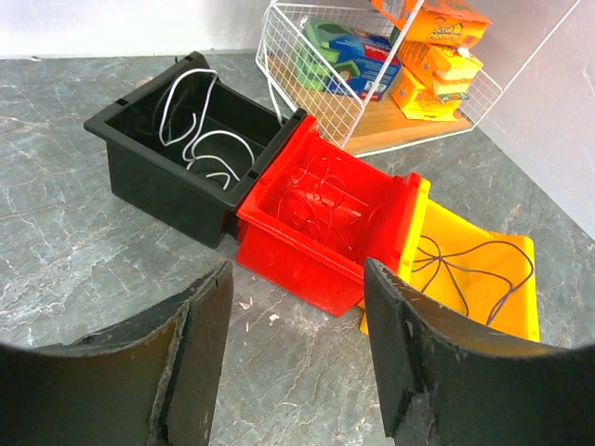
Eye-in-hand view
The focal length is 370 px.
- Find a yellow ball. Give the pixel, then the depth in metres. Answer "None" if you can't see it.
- None
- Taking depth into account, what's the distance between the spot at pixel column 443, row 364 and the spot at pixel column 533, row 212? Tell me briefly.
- approx 0.547 m
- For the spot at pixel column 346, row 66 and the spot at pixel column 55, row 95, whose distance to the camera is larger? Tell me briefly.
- The spot at pixel column 346, row 66 lies farther out.
